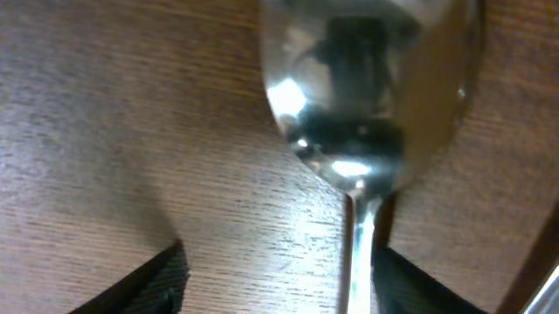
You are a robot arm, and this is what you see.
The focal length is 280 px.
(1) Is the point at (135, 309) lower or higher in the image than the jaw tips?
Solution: lower
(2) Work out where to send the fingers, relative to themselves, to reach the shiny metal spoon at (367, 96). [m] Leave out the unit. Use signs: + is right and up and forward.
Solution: 0.020, 0.057, -0.010
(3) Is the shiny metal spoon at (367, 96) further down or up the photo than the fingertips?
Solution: up
